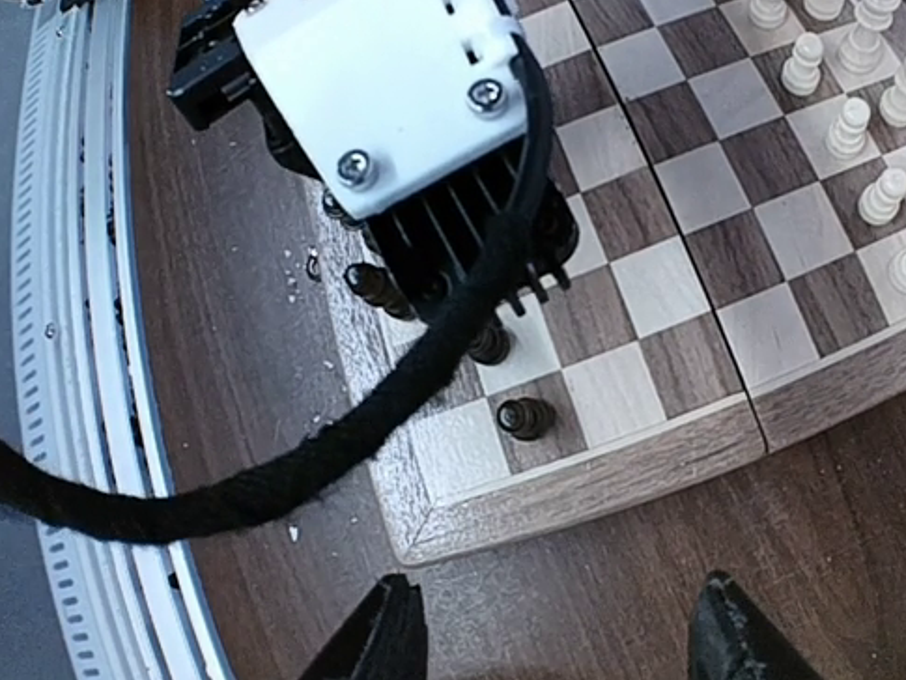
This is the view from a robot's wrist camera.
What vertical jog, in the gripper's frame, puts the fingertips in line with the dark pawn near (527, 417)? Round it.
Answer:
2 inches down
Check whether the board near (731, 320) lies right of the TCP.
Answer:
yep
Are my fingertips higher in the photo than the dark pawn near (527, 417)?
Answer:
nope
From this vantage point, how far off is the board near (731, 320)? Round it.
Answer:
about 9 inches
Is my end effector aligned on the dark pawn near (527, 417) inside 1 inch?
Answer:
nope
